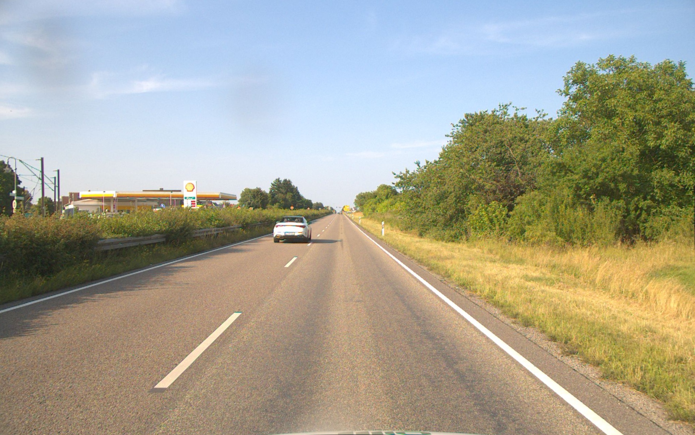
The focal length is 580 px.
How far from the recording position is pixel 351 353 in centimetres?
656

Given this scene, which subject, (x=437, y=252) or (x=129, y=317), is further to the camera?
(x=437, y=252)

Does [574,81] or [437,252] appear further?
[574,81]

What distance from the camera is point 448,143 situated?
153 feet

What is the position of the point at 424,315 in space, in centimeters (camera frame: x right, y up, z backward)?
(109, -149, -896)

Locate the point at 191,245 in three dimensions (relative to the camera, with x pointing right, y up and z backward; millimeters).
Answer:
(-6182, -1149, -22305)

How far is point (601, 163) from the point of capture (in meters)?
32.9

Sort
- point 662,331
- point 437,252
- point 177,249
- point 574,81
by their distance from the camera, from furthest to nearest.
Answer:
1. point 574,81
2. point 437,252
3. point 177,249
4. point 662,331

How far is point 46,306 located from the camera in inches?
380

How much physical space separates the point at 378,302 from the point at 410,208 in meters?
39.7

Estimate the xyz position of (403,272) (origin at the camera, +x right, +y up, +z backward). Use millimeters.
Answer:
(1373, -1500, -15902)

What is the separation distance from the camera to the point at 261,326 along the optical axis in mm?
8054

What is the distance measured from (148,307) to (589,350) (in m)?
6.73

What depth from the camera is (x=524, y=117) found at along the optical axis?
44832mm

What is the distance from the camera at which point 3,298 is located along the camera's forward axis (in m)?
9.74

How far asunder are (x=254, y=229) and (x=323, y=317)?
31.3 metres

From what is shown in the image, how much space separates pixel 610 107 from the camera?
107 ft

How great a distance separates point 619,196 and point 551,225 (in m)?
7.12

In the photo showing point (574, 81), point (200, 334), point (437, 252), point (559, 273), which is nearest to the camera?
point (200, 334)

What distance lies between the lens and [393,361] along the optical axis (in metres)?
6.27

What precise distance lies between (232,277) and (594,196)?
72.9ft

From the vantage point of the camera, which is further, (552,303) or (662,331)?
(552,303)

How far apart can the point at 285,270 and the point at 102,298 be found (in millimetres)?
6157
